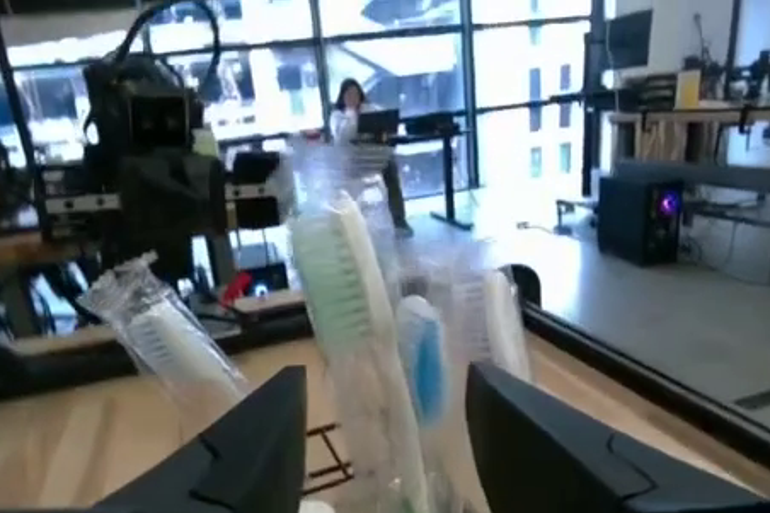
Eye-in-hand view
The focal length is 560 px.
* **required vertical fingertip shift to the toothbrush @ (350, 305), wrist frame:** 1.0 centimetres up
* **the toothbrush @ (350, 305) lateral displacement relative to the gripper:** 0.9 centimetres to the left
